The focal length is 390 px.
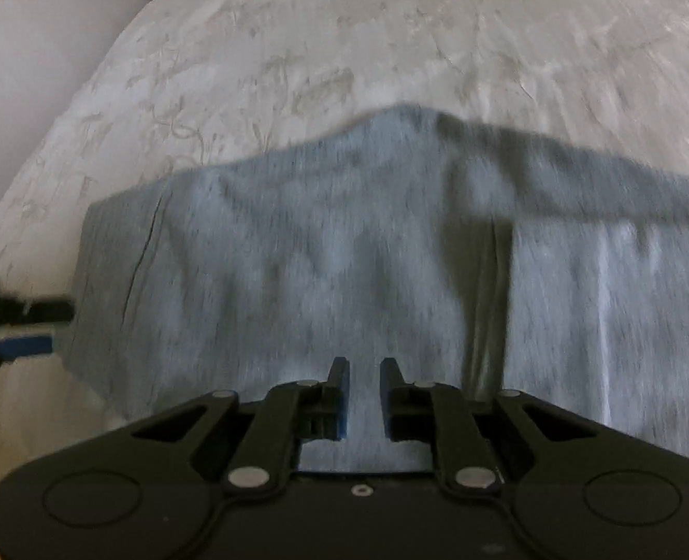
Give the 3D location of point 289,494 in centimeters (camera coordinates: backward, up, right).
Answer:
(-5.4, -3.4, -0.9)

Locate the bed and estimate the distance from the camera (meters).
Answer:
[404, 26], 0.287 meters

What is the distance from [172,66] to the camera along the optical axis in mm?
397

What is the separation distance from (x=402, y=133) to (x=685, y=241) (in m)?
0.184

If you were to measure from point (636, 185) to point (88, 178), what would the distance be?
49.2 centimetres

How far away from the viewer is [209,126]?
30.8 centimetres

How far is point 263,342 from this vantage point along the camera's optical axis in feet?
0.670

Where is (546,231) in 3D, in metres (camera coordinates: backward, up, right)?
(-0.179, 0.025, 0.103)

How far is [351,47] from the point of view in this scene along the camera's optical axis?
0.965 feet

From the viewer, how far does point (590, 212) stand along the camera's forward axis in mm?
176

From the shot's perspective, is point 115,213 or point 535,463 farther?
point 115,213

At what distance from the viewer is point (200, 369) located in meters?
0.210

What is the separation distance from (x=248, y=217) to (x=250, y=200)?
13 mm

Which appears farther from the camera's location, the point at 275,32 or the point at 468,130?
the point at 275,32

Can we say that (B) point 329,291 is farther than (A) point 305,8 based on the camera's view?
No

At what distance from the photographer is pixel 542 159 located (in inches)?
7.67

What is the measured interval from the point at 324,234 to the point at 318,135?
8.4 cm

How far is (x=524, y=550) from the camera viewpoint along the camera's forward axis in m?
0.039
